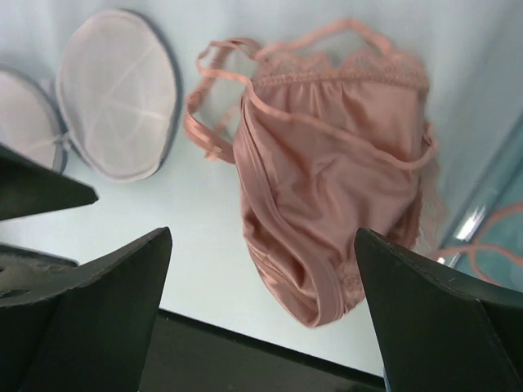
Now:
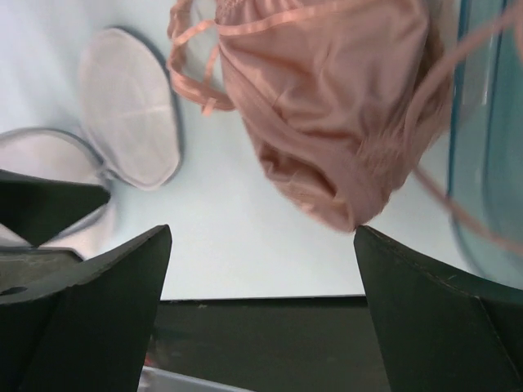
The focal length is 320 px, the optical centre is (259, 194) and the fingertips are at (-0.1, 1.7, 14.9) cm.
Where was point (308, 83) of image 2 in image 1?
[306, 183]
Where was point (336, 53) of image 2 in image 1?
[336, 171]
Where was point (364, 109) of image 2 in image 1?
[352, 236]
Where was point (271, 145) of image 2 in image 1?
[256, 217]
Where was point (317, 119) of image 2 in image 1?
[305, 218]
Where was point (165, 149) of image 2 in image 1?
[145, 154]
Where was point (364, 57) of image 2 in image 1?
[357, 190]
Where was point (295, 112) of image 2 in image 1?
[289, 204]
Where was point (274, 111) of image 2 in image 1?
[271, 193]
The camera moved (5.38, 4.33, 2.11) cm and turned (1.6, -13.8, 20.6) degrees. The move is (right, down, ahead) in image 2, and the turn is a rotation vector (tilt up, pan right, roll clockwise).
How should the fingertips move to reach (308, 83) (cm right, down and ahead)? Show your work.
Same point in image 1: (306, 183)
Lens distortion: small
Without the rotation = (306, 183) rotated by (-1.6, 13.8, -20.6) degrees = (381, 160)
Disparity in y = 160 - 83 = 77 px
Pixels from centre = 160 - 194 = -34 px
Depth = (focal length * move down - pixels from centre * move ahead) / disparity = (320 * 4.33 - (-34) * 2.11) / 77 = (1385.6 - (-71.74)) / 77 = 1457.34 / 77 = 18.9 cm
Right of the camera = (x - centre x) * depth / focal length = (308 - 259) * 18.9 / 320 = 2.9 cm
Down from the camera = (y - centre y) * depth / focal length = (83 - 194) * 18.9 / 320 = -6.6 cm
From the fingertips = (right, down, depth) - fingertips = (2.9, -6.6, 18.9) - (-0.1, 1.7, 14.9) = (3.0, -8.3, 4.0) cm
Is that point where the fingertips would close? no
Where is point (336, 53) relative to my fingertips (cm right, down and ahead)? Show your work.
Same point in image 1: (336, 171)
Lens distortion: small
Without the rotation = (336, 171) rotated by (-1.6, 13.8, -20.6) degrees = (409, 136)
Disparity in y = 136 - 53 = 83 px
Pixels from centre = 136 - 194 = -58 px
Depth = (focal length * move down - pixels from centre * move ahead) / disparity = (320 * 4.33 - (-58) * 2.11) / 83 = (1385.6 - (-122.38)) / 83 = 1507.98 / 83 = 18.2 cm
Right of the camera = (x - centre x) * depth / focal length = (336 - 259) * 18.2 / 320 = 4.4 cm
Down from the camera = (y - centre y) * depth / focal length = (53 - 194) * 18.2 / 320 = -8.0 cm
From the fingertips = (right, down, depth) - fingertips = (4.4, -8.0, 18.2) - (-0.1, 1.7, 14.9) = (4.5, -9.7, 3.3) cm
Is that point where the fingertips would close? no
